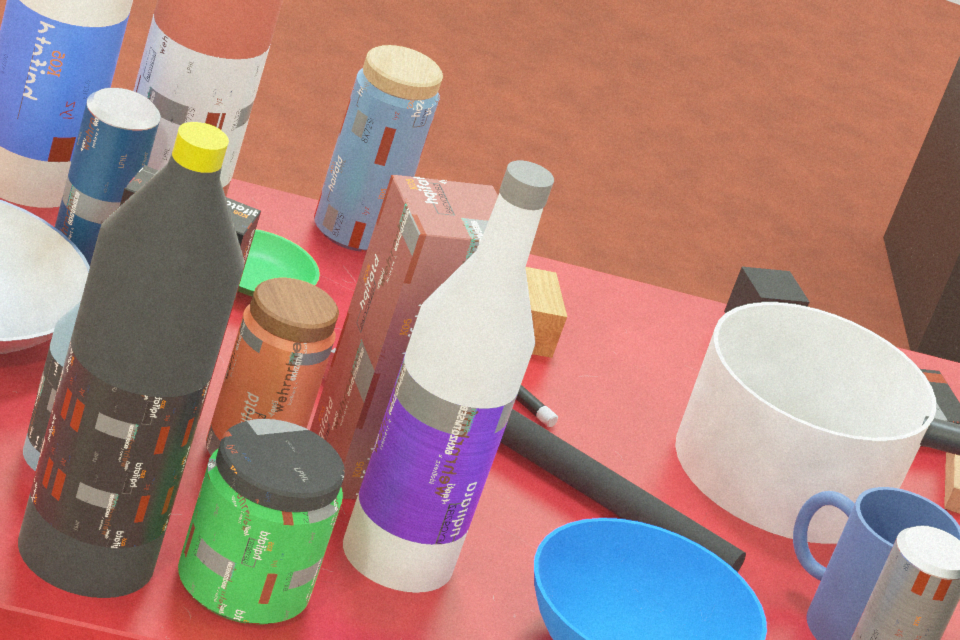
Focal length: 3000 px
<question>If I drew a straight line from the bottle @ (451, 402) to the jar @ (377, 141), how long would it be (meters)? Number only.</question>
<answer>0.42</answer>
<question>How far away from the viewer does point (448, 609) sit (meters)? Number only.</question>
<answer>1.96</answer>
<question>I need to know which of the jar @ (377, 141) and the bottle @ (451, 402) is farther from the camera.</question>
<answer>jar</answer>
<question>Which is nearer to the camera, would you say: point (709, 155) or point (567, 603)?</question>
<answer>point (567, 603)</answer>
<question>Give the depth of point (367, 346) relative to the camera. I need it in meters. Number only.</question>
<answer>1.99</answer>
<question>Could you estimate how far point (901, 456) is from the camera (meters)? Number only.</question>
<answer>2.14</answer>
